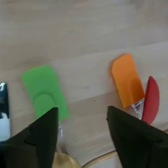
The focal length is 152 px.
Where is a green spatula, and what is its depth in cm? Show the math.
Location: (44, 91)
Edges: (31, 100), (60, 90)
Span in the image = √((60 − 31)² + (100 − 90)²) = 31 px
Physical span ≈ 3.0 cm
Distance = focal length × physical span / span in the image = 152 × 3.0 / 31 = 14.7 cm
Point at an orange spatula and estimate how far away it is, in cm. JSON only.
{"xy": [127, 86], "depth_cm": 17.4}
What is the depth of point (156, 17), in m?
0.176
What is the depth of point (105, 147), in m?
0.184
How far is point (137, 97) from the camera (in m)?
0.180
